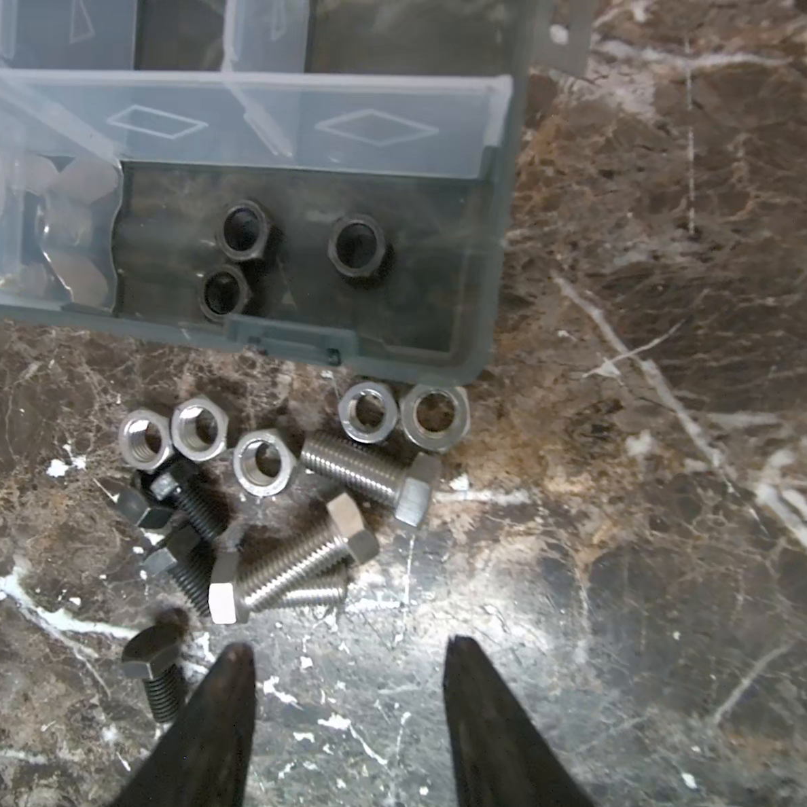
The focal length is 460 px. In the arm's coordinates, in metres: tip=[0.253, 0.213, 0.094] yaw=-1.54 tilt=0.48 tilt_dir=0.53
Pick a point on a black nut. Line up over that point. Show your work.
Black nut: at (359, 244)
Going straight down, the gripper lands at: (400, 532)
Gap right in the image ≈ -0.013 m
Gap up in the image ≈ 0.100 m
Image right, in the arm's axes = (cos(yaw), sin(yaw)) = (cos(-1.54), sin(-1.54)) = (0.031, -1.000)
Image up, in the arm's axes = (-sin(yaw), cos(yaw)) = (1.000, 0.031)
Move = gap right * image right + gap up * image up = -0.013 * (0.031, -1.000) + 0.100 * (1.000, 0.031) = (0.100, 0.016) m
Goal = tip + move = (0.253, 0.213) + (0.100, 0.016) = (0.353, 0.229) m
Distance to move = sqrt(0.100^2 + 0.016^2) = 0.101 m
Lined up before moving (within 0.02 m)? 0.101 >= 0.02, so no
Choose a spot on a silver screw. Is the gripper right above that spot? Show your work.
Silver screw: at (399, 485)
Going straight down, the gripper lands at: (400, 532)
Gap right in the image ≈ 0.003 m
Gap up in the image ≈ 0.022 m
Image right, in the arm's axes = (cos(yaw), sin(yaw)) = (cos(-1.54), sin(-1.54)) = (0.031, -1.000)
Image up, in the arm's axes = (-sin(yaw), cos(yaw)) = (1.000, 0.031)
Move = gap right * image right + gap up * image up = 0.003 * (0.031, -1.000) + 0.022 * (1.000, 0.031) = (0.022, -0.002) m
Goal = tip + move = (0.253, 0.213) + (0.022, -0.002) = (0.275, 0.211) m
Distance to move = sqrt(0.022^2 + (-0.002)^2) = 0.022 m
Lined up (within 0.02 m)? 0.022 >= 0.02, so no
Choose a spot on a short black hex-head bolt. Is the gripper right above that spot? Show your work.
Short black hex-head bolt: at (150, 657)
Going straight down, the gripper lands at: (400, 532)
Gap right in the image ≈ -0.096 m
Gap up in the image ≈ -0.047 m
Image right, in the arm's axes = (cos(yaw), sin(yaw)) = (cos(-1.54), sin(-1.54)) = (0.031, -1.000)
Image up, in the arm's axes = (-sin(yaw), cos(yaw)) = (1.000, 0.031)
Move = gap right * image right + gap up * image up = -0.096 * (0.031, -1.000) + (-0.047) * (1.000, 0.031) = (-0.050, 0.095) m
Goal = tip + move = (0.253, 0.213) + (-0.050, 0.095) = (0.203, 0.308) m
Distance to move = sqrt((-0.050)^2 + 0.095^2) = 0.107 m
Lined up (within 0.02 m)? 0.107 >= 0.02, so no
